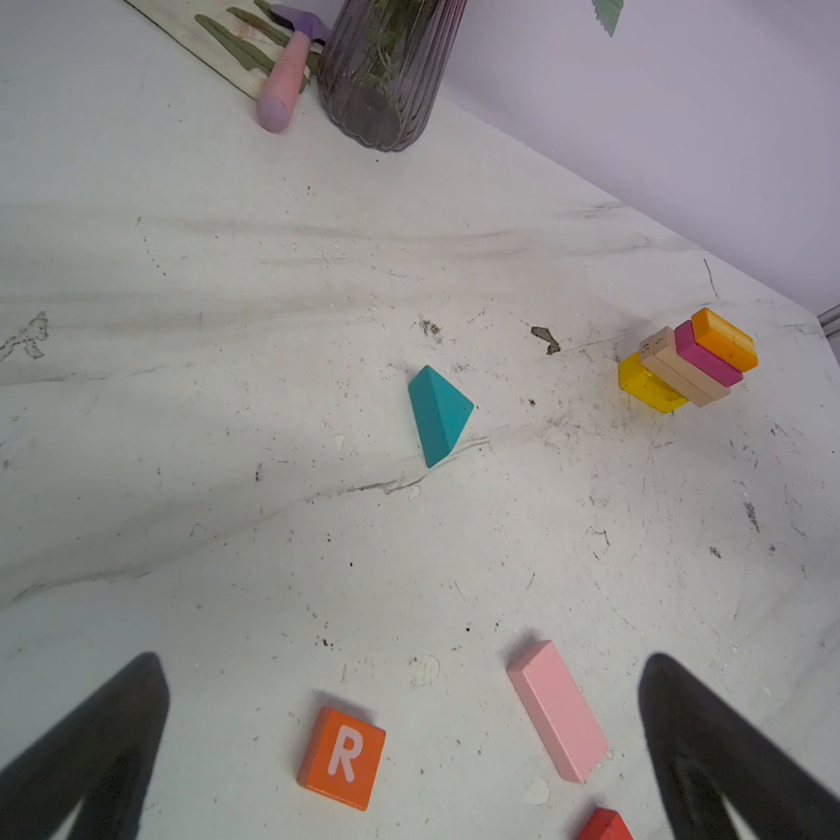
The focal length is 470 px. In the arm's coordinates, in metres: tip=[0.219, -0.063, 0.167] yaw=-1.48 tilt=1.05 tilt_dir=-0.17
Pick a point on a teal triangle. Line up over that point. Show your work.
Teal triangle: at (441, 407)
Where the gripper would land: (260, 702)
Offset right in the image ~ 0.084 m
Offset up in the image ~ 0.151 m
Image right, in the arm's axes = (cos(yaw), sin(yaw)) = (cos(-1.48), sin(-1.48)) = (0.091, -0.996)
Image up, in the arm's axes = (-sin(yaw), cos(yaw)) = (0.996, 0.091)
Move = offset right * image right + offset up * image up = 0.084 * (0.091, -0.996) + 0.151 * (0.996, 0.091) = (0.158, -0.070) m
New position = tip + move = (0.219, -0.063) + (0.158, -0.070) = (0.377, -0.133) m
Distance to move = sqrt(0.158**2 + (-0.070)**2) = 0.173 m
Lined up before moving (within 0.02 m)? 0.173 >= 0.02, so no
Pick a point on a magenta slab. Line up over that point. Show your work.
Magenta slab: at (716, 369)
Where the gripper would land: (260, 702)
Offset right in the image ~ 0.330 m
Offset up in the image ~ 0.226 m
Image right, in the arm's axes = (cos(yaw), sin(yaw)) = (cos(-1.48), sin(-1.48)) = (0.091, -0.996)
Image up, in the arm's axes = (-sin(yaw), cos(yaw)) = (0.996, 0.091)
Move = offset right * image right + offset up * image up = 0.330 * (0.091, -0.996) + 0.226 * (0.996, 0.091) = (0.255, -0.308) m
New position = tip + move = (0.219, -0.063) + (0.255, -0.308) = (0.474, -0.371) m
Distance to move = sqrt(0.255**2 + (-0.308)**2) = 0.400 m
Lined up before moving (within 0.02 m)? 0.400 >= 0.02, so no
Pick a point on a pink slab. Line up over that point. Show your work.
Pink slab: at (553, 698)
Where the gripper would land: (260, 702)
Offset right in the image ~ 0.158 m
Offset up in the image ~ 0.002 m
Image right, in the arm's axes = (cos(yaw), sin(yaw)) = (cos(-1.48), sin(-1.48)) = (0.091, -0.996)
Image up, in the arm's axes = (-sin(yaw), cos(yaw)) = (0.996, 0.091)
Move = offset right * image right + offset up * image up = 0.158 * (0.091, -0.996) + 0.002 * (0.996, 0.091) = (0.016, -0.157) m
New position = tip + move = (0.219, -0.063) + (0.016, -0.157) = (0.235, -0.220) m
Distance to move = sqrt(0.016**2 + (-0.157)**2) = 0.158 m
Lined up before moving (within 0.02 m)? 0.158 >= 0.02, so no
